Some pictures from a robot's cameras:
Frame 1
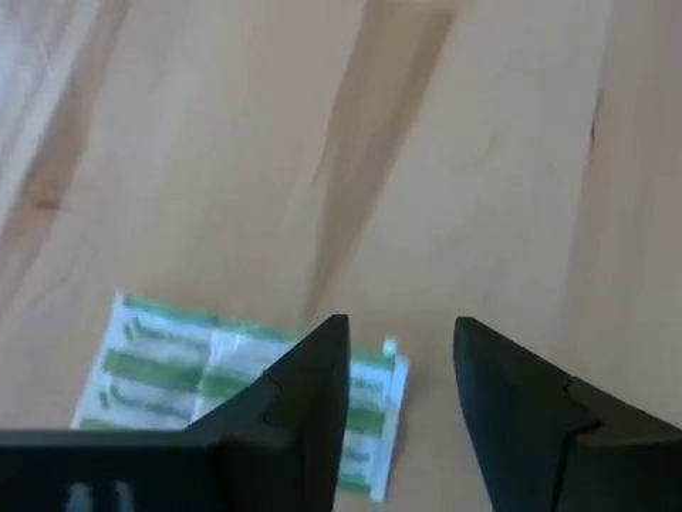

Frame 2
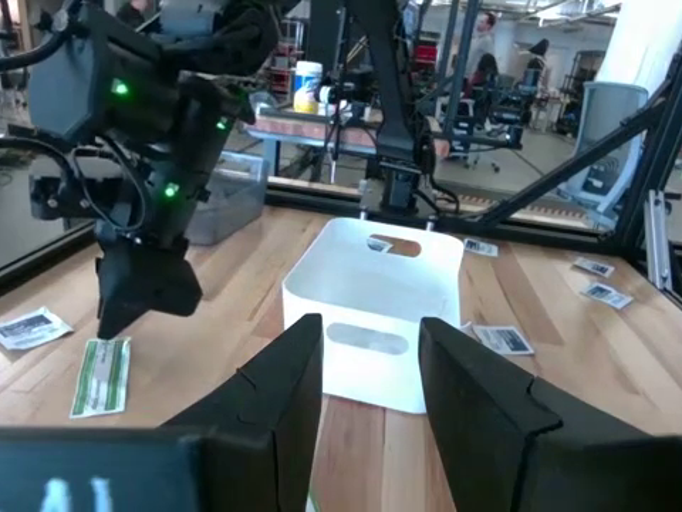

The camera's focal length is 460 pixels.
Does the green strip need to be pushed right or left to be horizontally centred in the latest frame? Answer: right
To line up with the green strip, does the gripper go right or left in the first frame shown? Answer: left
